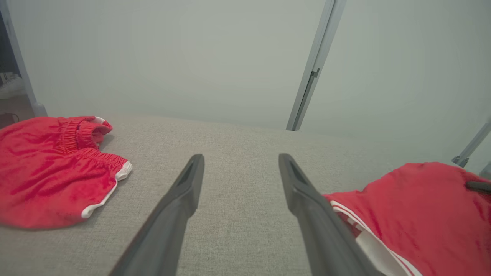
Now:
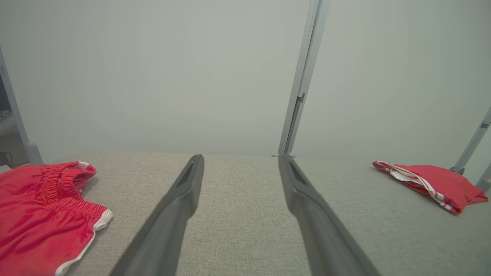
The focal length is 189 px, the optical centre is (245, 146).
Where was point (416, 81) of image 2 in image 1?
[435, 64]
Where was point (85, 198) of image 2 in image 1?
[103, 152]
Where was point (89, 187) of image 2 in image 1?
[106, 143]
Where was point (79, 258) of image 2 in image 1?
[102, 203]
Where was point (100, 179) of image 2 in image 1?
[116, 136]
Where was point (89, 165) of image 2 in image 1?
[105, 121]
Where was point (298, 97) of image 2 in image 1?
[313, 72]
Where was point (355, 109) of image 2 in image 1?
[369, 89]
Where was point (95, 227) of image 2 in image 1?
[117, 177]
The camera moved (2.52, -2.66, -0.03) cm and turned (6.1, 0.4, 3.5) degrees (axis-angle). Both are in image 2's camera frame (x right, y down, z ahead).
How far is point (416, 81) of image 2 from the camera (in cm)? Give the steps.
In image 1: (435, 64)
Lens distortion: too large to triangulate
Depth by eye ≈ 75.1 cm
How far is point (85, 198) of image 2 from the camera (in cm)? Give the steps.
In image 1: (103, 152)
Lens distortion: too large to triangulate
Depth by eye ≈ 27.3 cm
